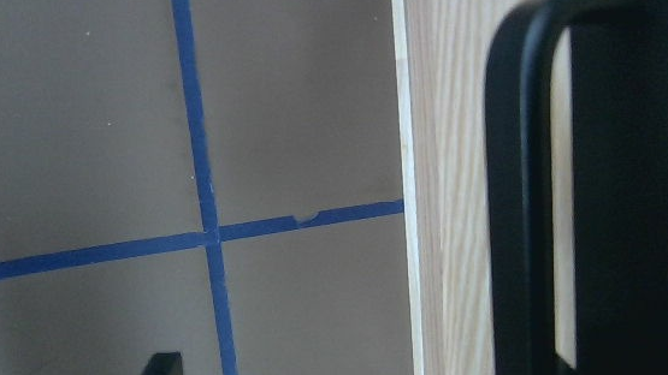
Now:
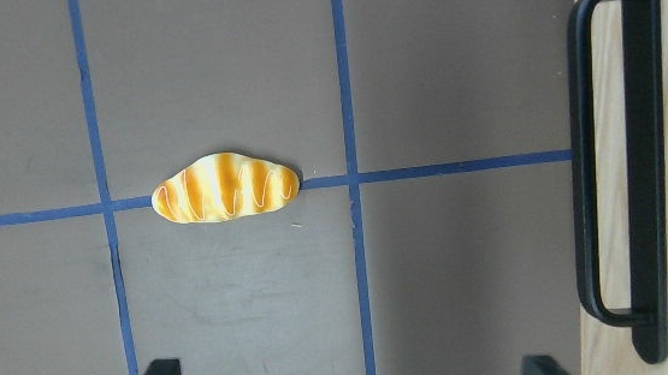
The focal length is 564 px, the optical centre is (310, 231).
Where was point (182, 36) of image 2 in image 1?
out of view
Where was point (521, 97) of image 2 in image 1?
[50, 161]
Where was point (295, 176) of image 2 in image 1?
out of view
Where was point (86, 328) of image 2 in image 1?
out of view
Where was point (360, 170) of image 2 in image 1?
out of view
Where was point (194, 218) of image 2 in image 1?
out of view
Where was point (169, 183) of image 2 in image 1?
out of view
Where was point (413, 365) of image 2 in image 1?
out of view
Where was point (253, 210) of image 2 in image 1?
out of view
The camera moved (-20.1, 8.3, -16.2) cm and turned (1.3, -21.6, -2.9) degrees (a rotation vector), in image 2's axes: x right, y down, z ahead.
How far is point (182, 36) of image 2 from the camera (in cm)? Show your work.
Match in image 1: out of view, so can't triangulate
Depth by eye ≈ 49.8 cm
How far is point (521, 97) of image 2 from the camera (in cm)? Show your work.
Match in image 1: (50, 161)
Lens distortion: small
Without the rotation = (50, 161) rotated by (-1.3, 21.6, 2.9) degrees = (282, 173)
Shift in x = 282 - 521 = -239 px
Pixels from centre = 282 - 310 = -28 px
Depth = (focal length · move right - pixels from centre · move ahead) / shift = (564 · (-20.1) - (-28) · (-16.2)) / (-239) = (-11336.4 - 453.6) / (-239) = -11790 / (-239) = 49.3 cm
